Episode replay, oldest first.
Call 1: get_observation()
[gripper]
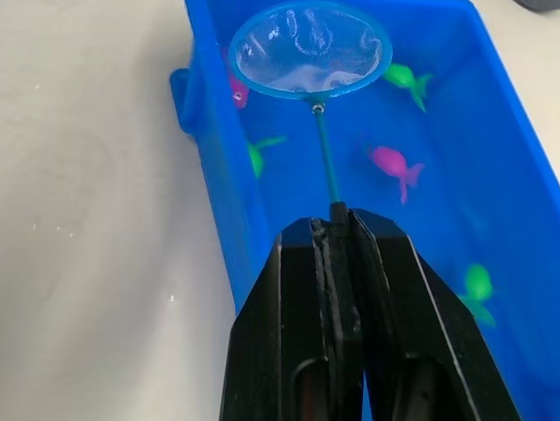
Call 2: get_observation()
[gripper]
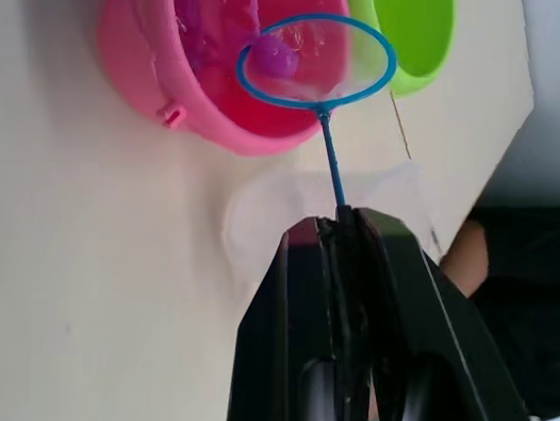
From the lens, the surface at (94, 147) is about 0.221 m away.
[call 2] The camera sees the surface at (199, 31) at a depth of 0.232 m.
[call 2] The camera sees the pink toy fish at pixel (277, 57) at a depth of 0.189 m.
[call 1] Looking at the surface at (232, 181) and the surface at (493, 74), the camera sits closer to the surface at (232, 181).
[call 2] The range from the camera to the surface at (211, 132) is 0.198 m.
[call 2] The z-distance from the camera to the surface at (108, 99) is 0.221 m.
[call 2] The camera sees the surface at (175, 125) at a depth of 0.206 m.
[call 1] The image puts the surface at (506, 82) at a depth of 0.258 m.
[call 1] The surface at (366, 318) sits 0.066 m from the camera.
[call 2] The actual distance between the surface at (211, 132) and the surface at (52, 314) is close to 0.120 m.
